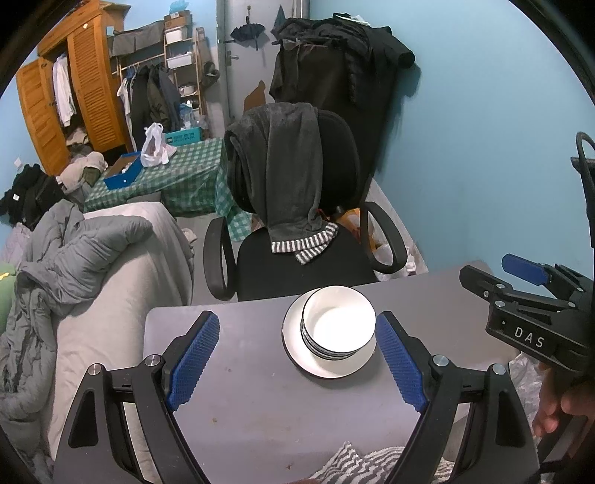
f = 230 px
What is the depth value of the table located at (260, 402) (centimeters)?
33.7 cm
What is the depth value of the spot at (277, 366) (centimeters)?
38.1 cm
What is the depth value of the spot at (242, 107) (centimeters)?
235.7 cm
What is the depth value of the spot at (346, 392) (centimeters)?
35.3 cm
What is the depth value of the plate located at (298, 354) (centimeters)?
36.1 cm
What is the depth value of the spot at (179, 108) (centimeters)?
143.3 cm
